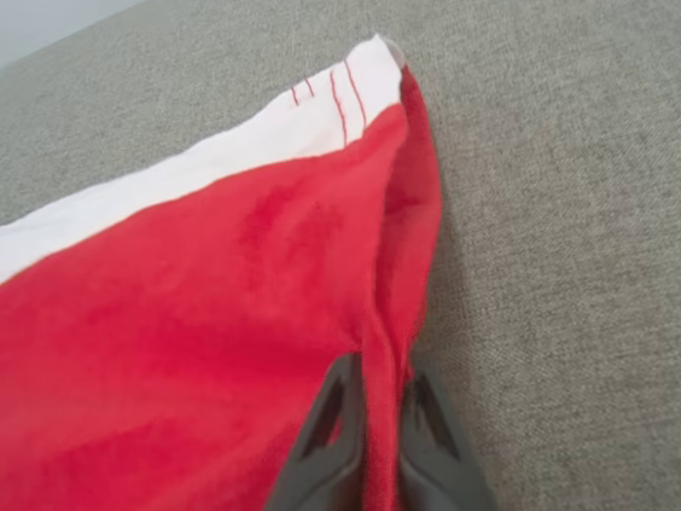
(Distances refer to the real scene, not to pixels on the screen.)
dist the point at [4, 410] to the point at [58, 472] = 0.03 meters.
d(the fabric at [52, 416], the point at [116, 297]) = 0.03 meters.
the point at [285, 71] camera range = 0.21 meters.
depth at the fabric at [52, 416] = 0.14 meters.
spatial distance the point at [205, 126] to the point at [16, 385] = 0.10 meters.
deeper object, the point at [4, 410] vs the point at [205, 126] = The point at [205, 126].
the point at [16, 385] depth value = 0.15 meters.
